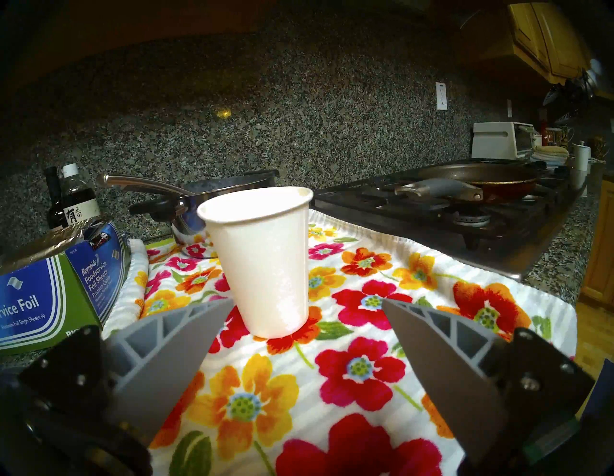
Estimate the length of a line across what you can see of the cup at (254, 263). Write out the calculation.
Real size ≈ 12.2 cm
Opposite edges: (254, 189), (254, 335)
Size in pixels = 335 - 189 = 146 px
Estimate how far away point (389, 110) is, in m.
0.762
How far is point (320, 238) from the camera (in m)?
0.371
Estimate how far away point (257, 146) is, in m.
0.596
